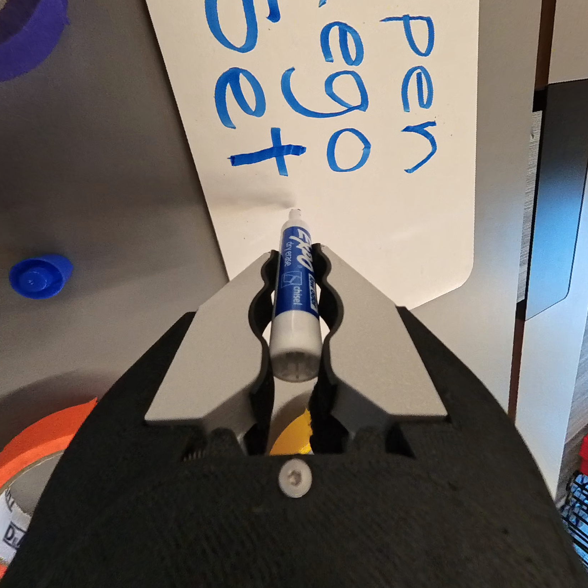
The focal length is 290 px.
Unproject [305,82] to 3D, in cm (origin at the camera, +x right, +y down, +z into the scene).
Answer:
(0.7, -12.9, 16.7)

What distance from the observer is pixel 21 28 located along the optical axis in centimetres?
10.1

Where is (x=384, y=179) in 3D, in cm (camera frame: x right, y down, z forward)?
(6.8, -8.7, 21.0)

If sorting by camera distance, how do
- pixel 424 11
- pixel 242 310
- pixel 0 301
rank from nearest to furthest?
pixel 242 310 < pixel 0 301 < pixel 424 11

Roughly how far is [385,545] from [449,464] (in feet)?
0.068

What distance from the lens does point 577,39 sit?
25.1 cm

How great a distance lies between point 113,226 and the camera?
15.3 centimetres

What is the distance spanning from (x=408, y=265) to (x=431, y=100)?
5.02 inches

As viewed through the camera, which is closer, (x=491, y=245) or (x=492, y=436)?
(x=492, y=436)

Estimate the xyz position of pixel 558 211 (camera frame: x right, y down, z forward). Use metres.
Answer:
(0.304, -0.097, 0.318)

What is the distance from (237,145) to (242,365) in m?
0.138

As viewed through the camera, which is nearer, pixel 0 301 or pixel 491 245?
pixel 0 301

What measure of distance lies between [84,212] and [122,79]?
2.66 inches

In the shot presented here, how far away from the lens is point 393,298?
249 mm

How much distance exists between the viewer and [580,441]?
2910 mm

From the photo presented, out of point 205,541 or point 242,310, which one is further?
point 242,310

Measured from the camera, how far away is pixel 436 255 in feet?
0.841

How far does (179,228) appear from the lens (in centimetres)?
16.6

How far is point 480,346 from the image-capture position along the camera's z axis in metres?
0.329

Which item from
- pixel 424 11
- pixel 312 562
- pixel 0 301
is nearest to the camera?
pixel 312 562

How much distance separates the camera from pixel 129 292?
0.166m

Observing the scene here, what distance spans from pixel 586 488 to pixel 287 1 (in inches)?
197.38

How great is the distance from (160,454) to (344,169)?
0.623 ft
